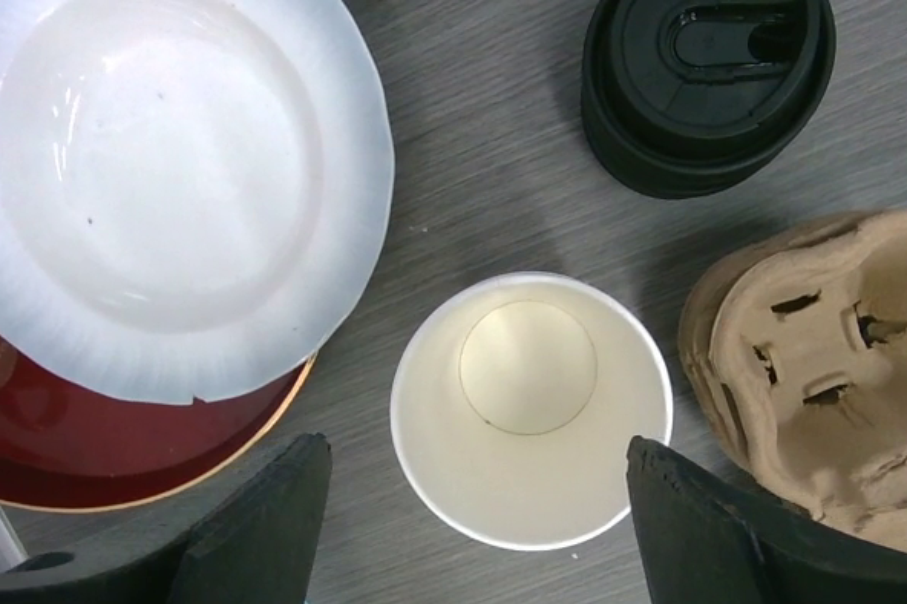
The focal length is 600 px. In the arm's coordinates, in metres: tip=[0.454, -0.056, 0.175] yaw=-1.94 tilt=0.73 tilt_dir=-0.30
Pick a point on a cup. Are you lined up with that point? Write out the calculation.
Cup: at (527, 382)
Spot straight below the gripper: (498, 368)
Error right in the picture ≈ 0.014 m
Error up in the picture ≈ -0.005 m
Picture right, in the arm's axes = (cos(yaw), sin(yaw)) = (cos(-1.94), sin(-1.94)) = (-0.361, -0.933)
Picture up, in the arm's axes = (-sin(yaw), cos(yaw)) = (0.933, -0.361)
Move = error right · picture right + error up · picture up = 0.014 · (-0.361, -0.933) + (-0.005) · (0.933, -0.361) = (-0.010, -0.011) m
New position = tip + move = (0.454, -0.056) + (-0.010, -0.011) = (0.444, -0.067) m
Distance to move = √((-0.010)² + (-0.011)²) = 0.015 m
Lined up (within 0.02 m)? 0.015 < 0.02, so yes
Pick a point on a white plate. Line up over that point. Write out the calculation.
White plate: at (198, 146)
Spot straight below the gripper: (498, 368)
Error right in the picture ≈ -0.140 m
Error up in the picture ≈ 0.104 m
Picture right, in the arm's axes = (cos(yaw), sin(yaw)) = (cos(-1.94), sin(-1.94)) = (-0.361, -0.933)
Picture up, in the arm's axes = (-sin(yaw), cos(yaw)) = (0.933, -0.361)
Move = error right · picture right + error up · picture up = -0.140 · (-0.361, -0.933) + 0.104 · (0.933, -0.361) = (0.148, 0.093) m
New position = tip + move = (0.454, -0.056) + (0.148, 0.093) = (0.602, 0.037) m
Distance to move = √(0.148² + 0.093²) = 0.175 m
Lined up already (within 0.02 m)? 0.175 ≥ 0.02, so no
